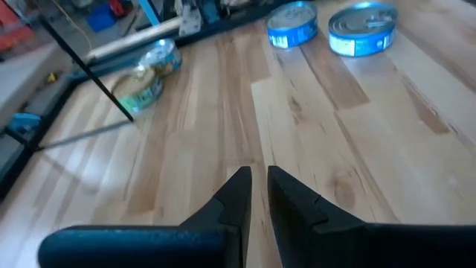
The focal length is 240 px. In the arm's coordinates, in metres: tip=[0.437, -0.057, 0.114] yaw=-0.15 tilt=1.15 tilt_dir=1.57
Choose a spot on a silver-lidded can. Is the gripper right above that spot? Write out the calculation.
Silver-lidded can: pixel (162, 59)
Where the gripper would land: (301, 261)
Error right in the picture ~ -0.183 m
Error up in the picture ~ 0.348 m
Picture right, in the arm's axes = (cos(yaw), sin(yaw)) = (cos(-0.15), sin(-0.15)) = (0.989, -0.149)
Picture up, in the arm's axes = (-sin(yaw), cos(yaw)) = (0.149, 0.989)
Move = error right * picture right + error up * picture up = -0.183 * (0.989, -0.149) + 0.348 * (0.149, 0.989) = (-0.129, 0.371) m
Goal = tip + move = (0.437, -0.057) + (-0.129, 0.371) = (0.308, 0.314) m
Distance to move = sqrt((-0.129)**2 + 0.371**2) = 0.393 m
Lined up (within 0.02 m)? 0.393 >= 0.02, so no
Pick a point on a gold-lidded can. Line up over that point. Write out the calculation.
Gold-lidded can: pixel (137, 86)
Where the gripper would land: (301, 261)
Error right in the picture ~ -0.214 m
Error up in the picture ~ 0.278 m
Picture right, in the arm's axes = (cos(yaw), sin(yaw)) = (cos(-0.15), sin(-0.15)) = (0.989, -0.149)
Picture up, in the arm's axes = (-sin(yaw), cos(yaw)) = (0.149, 0.989)
Move = error right * picture right + error up * picture up = -0.214 * (0.989, -0.149) + 0.278 * (0.149, 0.989) = (-0.170, 0.307) m
Goal = tip + move = (0.437, -0.057) + (-0.170, 0.307) = (0.267, 0.250) m
Distance to move = sqrt((-0.170)**2 + 0.307**2) = 0.351 m
Lined up already (within 0.02 m)? 0.351 >= 0.02, so no
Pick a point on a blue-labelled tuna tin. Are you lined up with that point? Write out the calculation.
Blue-labelled tuna tin: pixel (362, 24)
Where the gripper would land: (301, 261)
Error right in the picture ~ 0.137 m
Error up in the picture ~ 0.267 m
Picture right, in the arm's axes = (cos(yaw), sin(yaw)) = (cos(-0.15), sin(-0.15)) = (0.989, -0.149)
Picture up, in the arm's axes = (-sin(yaw), cos(yaw)) = (0.149, 0.989)
Move = error right * picture right + error up * picture up = 0.137 * (0.989, -0.149) + 0.267 * (0.149, 0.989) = (0.175, 0.244) m
Goal = tip + move = (0.437, -0.057) + (0.175, 0.244) = (0.612, 0.187) m
Distance to move = sqrt(0.175**2 + 0.244**2) = 0.300 m
Lined up (within 0.02 m)? 0.300 >= 0.02, so no
